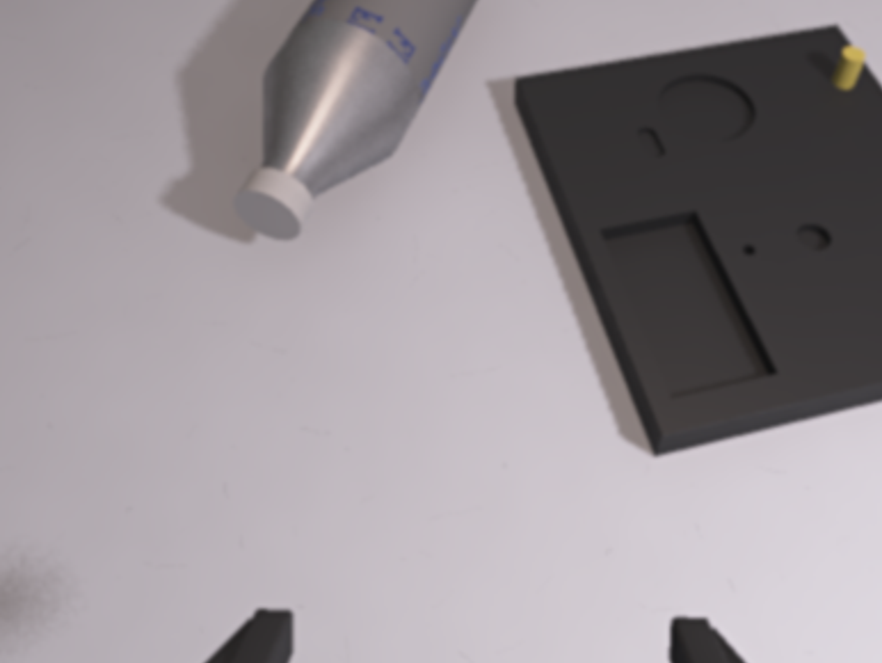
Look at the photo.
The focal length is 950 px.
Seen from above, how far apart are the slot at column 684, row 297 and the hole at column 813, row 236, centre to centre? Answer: 6.9 centimeters
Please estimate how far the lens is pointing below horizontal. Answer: 57 degrees
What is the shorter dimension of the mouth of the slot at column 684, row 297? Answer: 4.5 centimeters
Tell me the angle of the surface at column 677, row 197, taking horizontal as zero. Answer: 0 degrees
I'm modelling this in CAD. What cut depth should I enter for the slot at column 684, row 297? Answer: 0.9 centimeters
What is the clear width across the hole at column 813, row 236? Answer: 1.5 centimeters
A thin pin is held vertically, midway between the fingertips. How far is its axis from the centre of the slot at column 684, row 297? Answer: 19.6 centimeters
